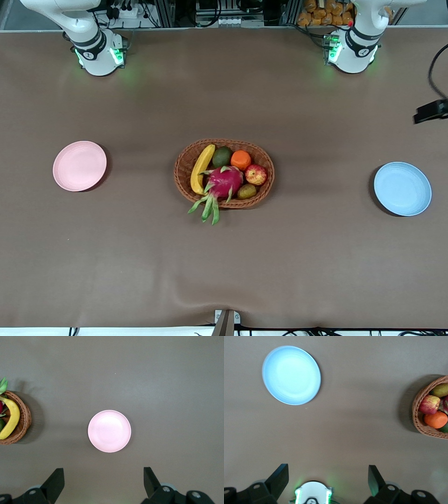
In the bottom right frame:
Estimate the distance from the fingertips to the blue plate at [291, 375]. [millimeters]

429

